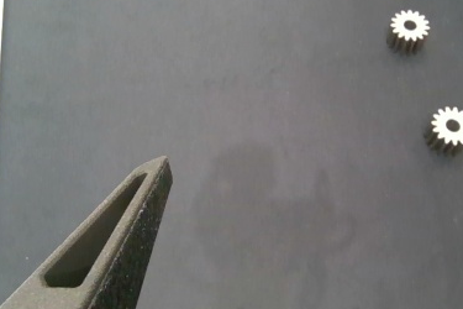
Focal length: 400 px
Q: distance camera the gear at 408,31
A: 43.3 centimetres
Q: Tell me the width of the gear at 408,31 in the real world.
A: 4.1 centimetres
